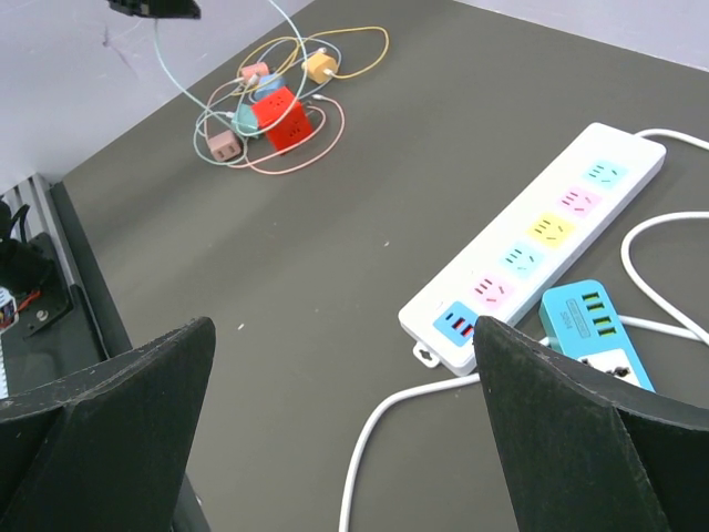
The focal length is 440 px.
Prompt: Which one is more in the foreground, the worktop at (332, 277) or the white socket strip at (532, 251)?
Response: white socket strip

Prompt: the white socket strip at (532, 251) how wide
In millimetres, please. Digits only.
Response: 83

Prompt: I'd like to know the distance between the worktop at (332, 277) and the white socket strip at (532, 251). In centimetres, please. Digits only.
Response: 20.7

